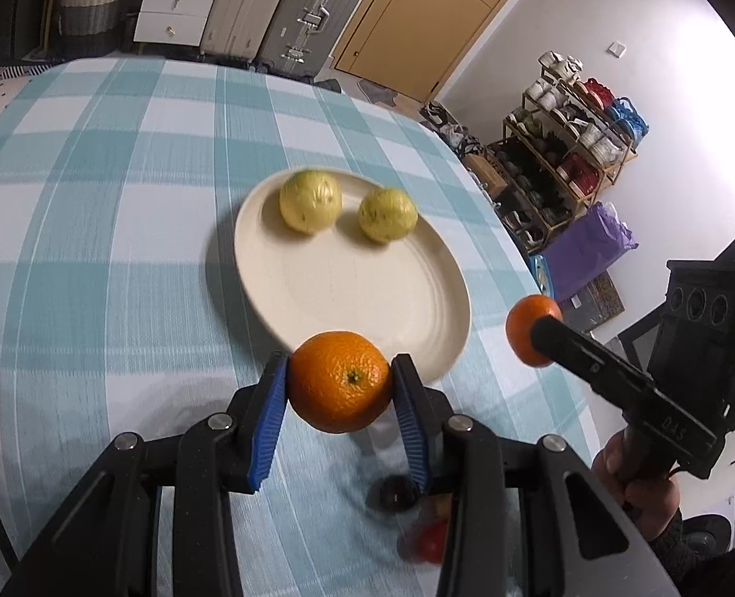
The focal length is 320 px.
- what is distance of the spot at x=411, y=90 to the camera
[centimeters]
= 213.6
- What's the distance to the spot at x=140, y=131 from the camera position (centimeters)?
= 21.1
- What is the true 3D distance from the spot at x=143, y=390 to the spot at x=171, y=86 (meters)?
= 0.340
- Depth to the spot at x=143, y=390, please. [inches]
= 5.3
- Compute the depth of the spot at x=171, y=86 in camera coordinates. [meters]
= 0.262
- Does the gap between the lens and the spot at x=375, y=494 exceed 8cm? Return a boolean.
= true
